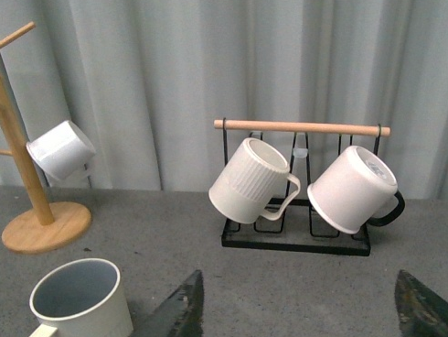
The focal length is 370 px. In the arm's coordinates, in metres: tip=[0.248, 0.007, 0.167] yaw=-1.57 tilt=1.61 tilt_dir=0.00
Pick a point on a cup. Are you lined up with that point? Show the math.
Cup: at (78, 305)
Where the gripper would land, going straight down: below the picture
Error right in the picture: about -0.214 m
Error up in the picture: about 0.213 m
Picture right, in the arm's axes = (cos(yaw), sin(yaw)) = (cos(-1.57), sin(-1.57)) = (0.001, -1.000)
Picture up, in the arm's axes = (-sin(yaw), cos(yaw)) = (1.000, 0.001)
Move = error right * picture right + error up * picture up = -0.214 * (0.001, -1.000) + 0.213 * (1.000, 0.001) = (0.213, 0.214) m
Goal = tip + move = (0.248, 0.007) + (0.213, 0.214) = (0.461, 0.221) m
Length of the move = sqrt(0.213^2 + 0.214^2) = 0.302 m
Lined up (within 0.02 m)? 0.302 >= 0.02, so no
